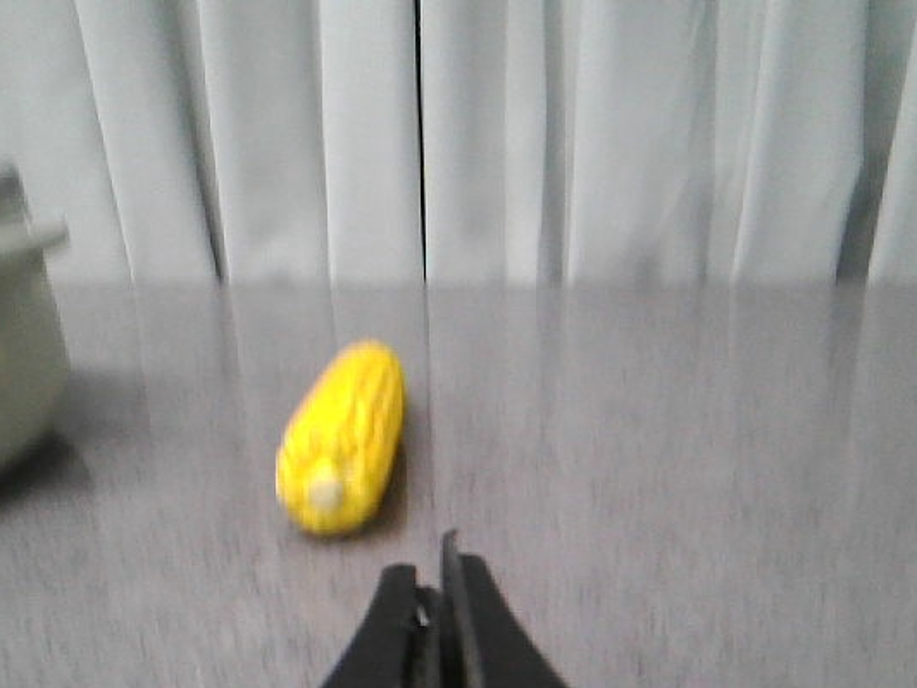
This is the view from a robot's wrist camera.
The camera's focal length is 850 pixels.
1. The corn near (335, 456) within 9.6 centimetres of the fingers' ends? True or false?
false
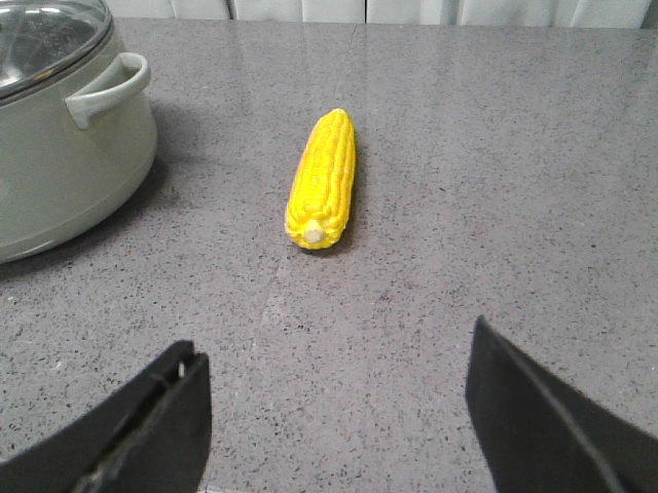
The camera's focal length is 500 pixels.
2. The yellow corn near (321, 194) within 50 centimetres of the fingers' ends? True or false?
true
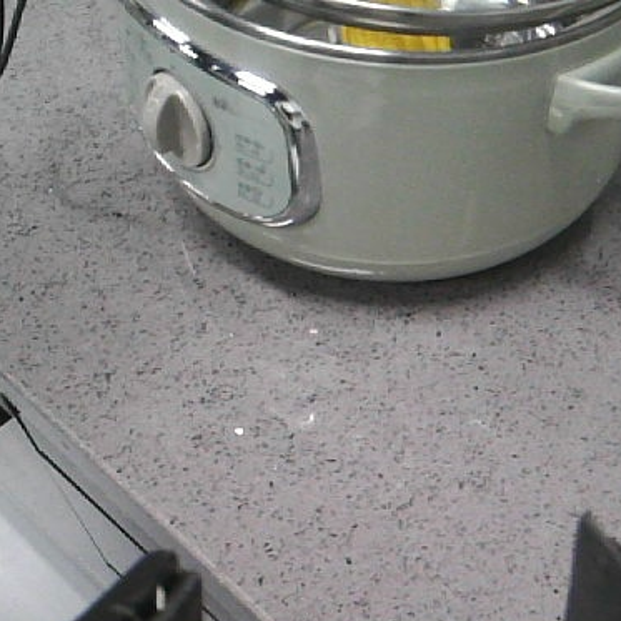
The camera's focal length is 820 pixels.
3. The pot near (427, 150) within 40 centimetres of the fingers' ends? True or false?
true
